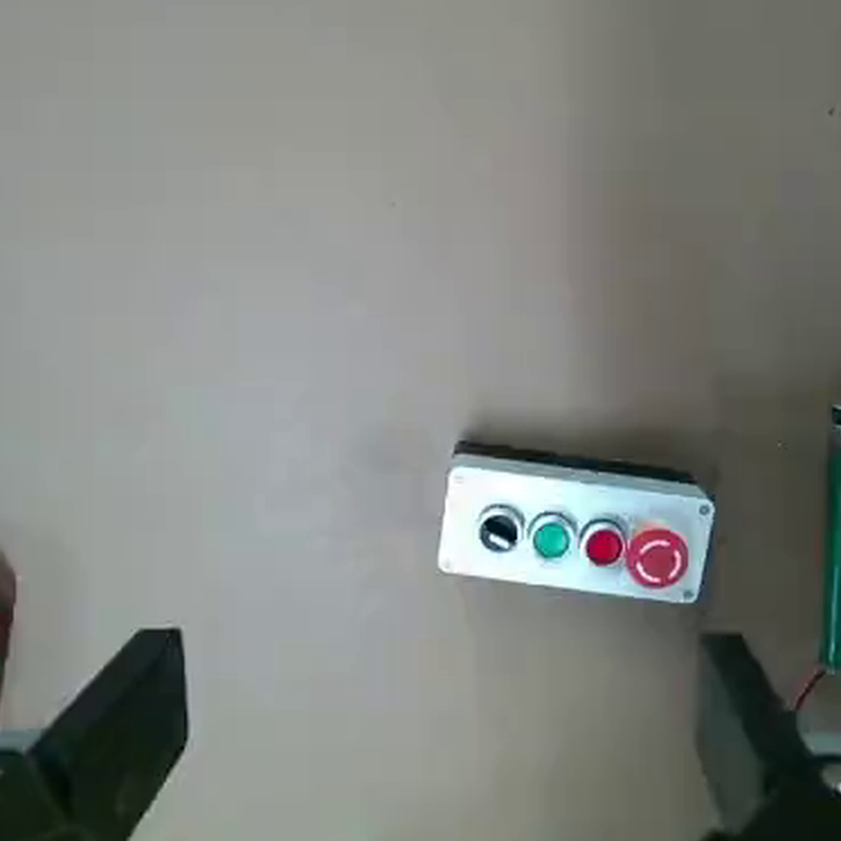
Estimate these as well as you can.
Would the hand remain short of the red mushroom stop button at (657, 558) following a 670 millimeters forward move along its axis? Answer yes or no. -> no
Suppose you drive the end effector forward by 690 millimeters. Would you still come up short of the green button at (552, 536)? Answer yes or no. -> no
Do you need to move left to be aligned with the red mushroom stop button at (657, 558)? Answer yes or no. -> no
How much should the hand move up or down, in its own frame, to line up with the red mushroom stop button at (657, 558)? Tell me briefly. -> Shift 118 millimeters down.
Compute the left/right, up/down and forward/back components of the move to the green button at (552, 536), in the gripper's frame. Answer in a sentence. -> It's 38 millimeters right, 107 millimeters down and 382 millimeters forward in the gripper's frame.
